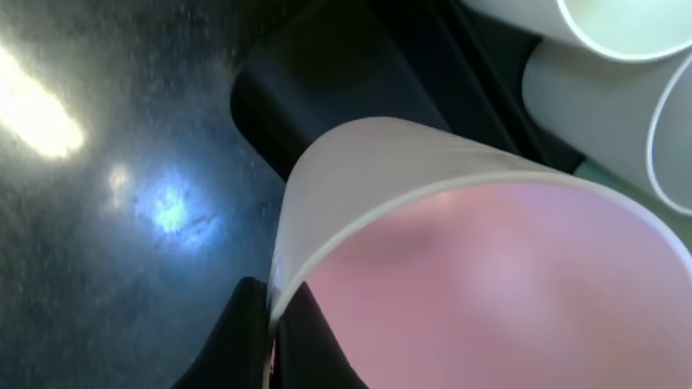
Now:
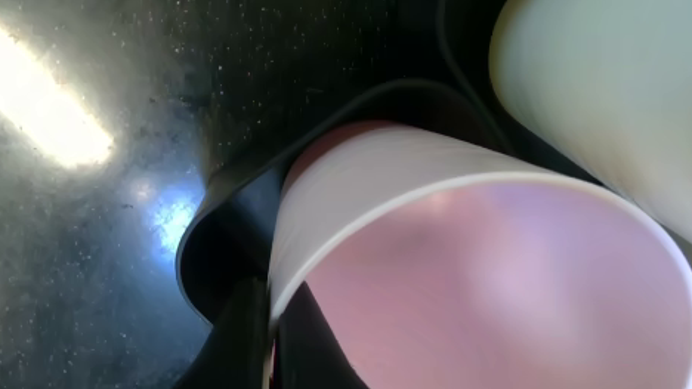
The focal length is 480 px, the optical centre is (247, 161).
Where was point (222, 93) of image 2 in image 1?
out of view
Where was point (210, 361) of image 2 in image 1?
on the gripper
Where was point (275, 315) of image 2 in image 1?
on the gripper
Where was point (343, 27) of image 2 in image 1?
out of view
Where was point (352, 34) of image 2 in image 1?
out of view
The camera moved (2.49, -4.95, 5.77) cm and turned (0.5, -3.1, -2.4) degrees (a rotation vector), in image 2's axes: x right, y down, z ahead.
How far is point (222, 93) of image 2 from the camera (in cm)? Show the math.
Same point in image 1: out of view, so can't triangulate
Depth ≈ 15.8 cm
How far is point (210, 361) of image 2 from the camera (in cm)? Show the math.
Same point in image 1: it moves with the camera, so can't triangulate
Depth ≈ 7.0 cm
